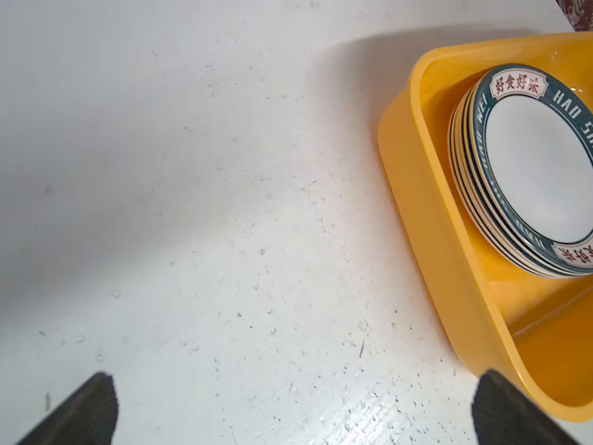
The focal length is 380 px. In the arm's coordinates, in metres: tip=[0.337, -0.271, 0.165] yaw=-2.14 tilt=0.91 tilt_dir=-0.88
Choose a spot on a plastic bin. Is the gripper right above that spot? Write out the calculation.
Plastic bin: pixel (571, 336)
Where the gripper would land: (196, 361)
Error right in the image ≈ 0.294 m
Error up in the image ≈ 0.010 m
Image right, in the arm's axes = (cos(yaw), sin(yaw)) = (cos(-2.14), sin(-2.14)) = (-0.539, -0.842)
Image up, in the arm's axes = (-sin(yaw), cos(yaw)) = (0.842, -0.539)
Move = error right · image right + error up · image up = 0.294 · (-0.539, -0.842) + 0.010 · (0.842, -0.539) = (-0.150, -0.253) m
New position = tip + move = (0.337, -0.271) + (-0.150, -0.253) = (0.187, -0.524) m
Length of the move = √((-0.150)² + (-0.253)²) = 0.294 m
Lined up (within 0.02 m)? 0.294 ≥ 0.02, so no
